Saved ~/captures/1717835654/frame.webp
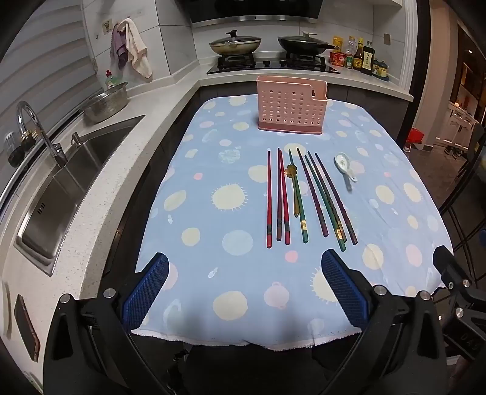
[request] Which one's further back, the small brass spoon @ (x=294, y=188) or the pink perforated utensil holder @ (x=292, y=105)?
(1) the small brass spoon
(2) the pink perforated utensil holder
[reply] (2) the pink perforated utensil holder
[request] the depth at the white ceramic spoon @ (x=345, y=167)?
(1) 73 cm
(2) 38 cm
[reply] (2) 38 cm
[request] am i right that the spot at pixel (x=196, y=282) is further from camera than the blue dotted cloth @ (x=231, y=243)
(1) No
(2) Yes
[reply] (1) No
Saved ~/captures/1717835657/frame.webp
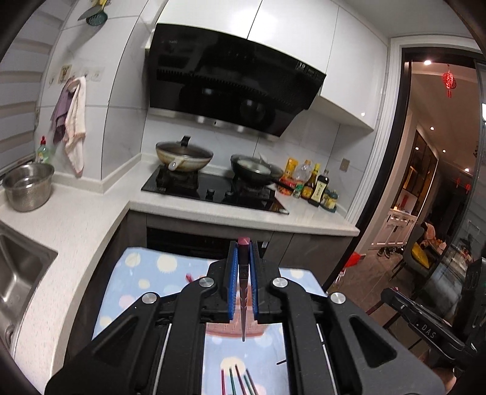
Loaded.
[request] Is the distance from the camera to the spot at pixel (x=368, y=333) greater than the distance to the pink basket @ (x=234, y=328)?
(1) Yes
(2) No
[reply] (2) No
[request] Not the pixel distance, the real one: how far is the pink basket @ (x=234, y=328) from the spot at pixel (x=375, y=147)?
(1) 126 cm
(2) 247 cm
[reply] (1) 126 cm
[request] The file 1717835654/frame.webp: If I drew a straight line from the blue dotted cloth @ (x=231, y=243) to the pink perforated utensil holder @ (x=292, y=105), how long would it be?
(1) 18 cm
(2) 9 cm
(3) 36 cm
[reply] (3) 36 cm
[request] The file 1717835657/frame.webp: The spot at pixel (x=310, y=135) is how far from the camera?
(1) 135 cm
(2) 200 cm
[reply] (1) 135 cm
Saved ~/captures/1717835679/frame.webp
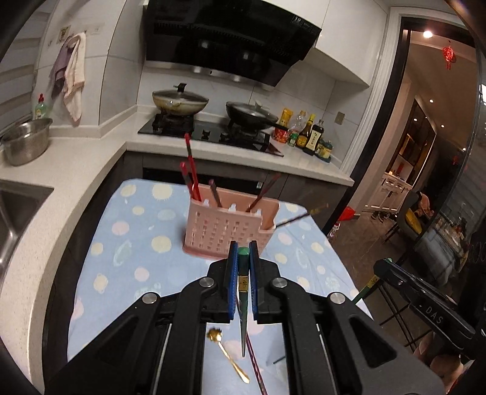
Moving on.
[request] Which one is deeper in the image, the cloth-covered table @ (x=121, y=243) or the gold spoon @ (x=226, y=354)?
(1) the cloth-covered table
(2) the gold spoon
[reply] (1) the cloth-covered table
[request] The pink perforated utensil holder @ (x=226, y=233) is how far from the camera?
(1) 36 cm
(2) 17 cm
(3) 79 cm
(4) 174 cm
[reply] (1) 36 cm
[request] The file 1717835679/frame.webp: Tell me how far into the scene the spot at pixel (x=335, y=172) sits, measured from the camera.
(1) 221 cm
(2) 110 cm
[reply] (2) 110 cm
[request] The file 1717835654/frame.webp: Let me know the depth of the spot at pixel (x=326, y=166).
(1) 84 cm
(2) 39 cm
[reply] (2) 39 cm
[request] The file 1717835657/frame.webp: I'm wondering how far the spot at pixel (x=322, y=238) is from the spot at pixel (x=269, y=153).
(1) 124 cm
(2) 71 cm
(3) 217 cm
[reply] (2) 71 cm
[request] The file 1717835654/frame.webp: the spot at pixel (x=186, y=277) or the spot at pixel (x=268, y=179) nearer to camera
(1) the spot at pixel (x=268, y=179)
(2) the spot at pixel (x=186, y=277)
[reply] (2) the spot at pixel (x=186, y=277)
